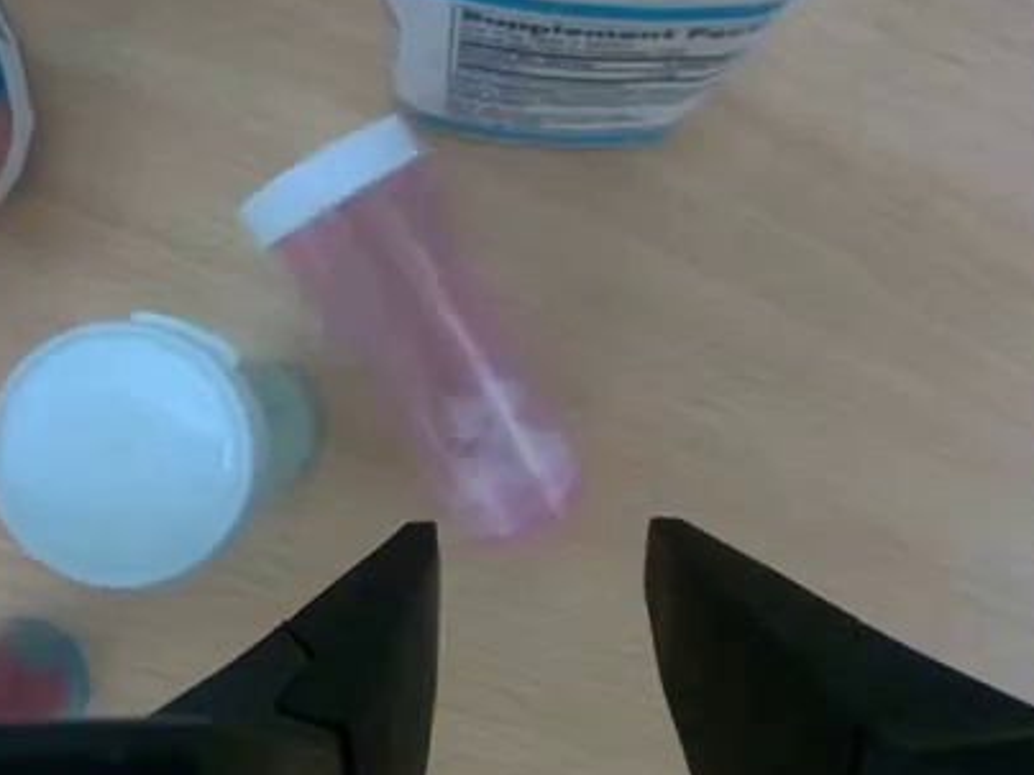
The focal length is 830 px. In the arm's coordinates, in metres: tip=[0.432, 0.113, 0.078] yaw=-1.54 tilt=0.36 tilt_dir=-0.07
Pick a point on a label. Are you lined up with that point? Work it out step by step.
Label: pixel (523, 70)
Where the gripper would land: (518, 528)
Error right in the image ≈ -0.003 m
Error up in the image ≈ 0.063 m
Image right, in the arm's axes = (cos(yaw), sin(yaw)) = (cos(-1.54), sin(-1.54)) = (0.031, -1.000)
Image up, in the arm's axes = (-sin(yaw), cos(yaw)) = (1.000, 0.031)
Move = error right × image right + error up × image up = -0.003 × (0.031, -1.000) + 0.063 × (1.000, 0.031) = (0.063, 0.005) m
Target = tip + move = (0.432, 0.113) + (0.063, 0.005) = (0.495, 0.118) m
Distance to move = √(0.063² + 0.005²) = 0.063 m
Lined up (within 0.02 m)? 0.063 ≥ 0.02, so no
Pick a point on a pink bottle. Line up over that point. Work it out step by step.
Pink bottle: pixel (472, 415)
Where the gripper would land: (518, 528)
Error right in the image ≈ -0.008 m
Error up in the image ≈ 0.019 m
Image right, in the arm's axes = (cos(yaw), sin(yaw)) = (cos(-1.54), sin(-1.54)) = (0.031, -1.000)
Image up, in the arm's axes = (-sin(yaw), cos(yaw)) = (1.000, 0.031)
Move = error right × image right + error up × image up = -0.008 × (0.031, -1.000) + 0.019 × (1.000, 0.031) = (0.019, 0.009) m
Target = tip + move = (0.432, 0.113) + (0.019, 0.009) = (0.451, 0.122) m
Distance to move = √(0.019² + 0.009²) = 0.021 m
Already lined up (within 0.02 m)? 0.021 ≥ 0.02, so no
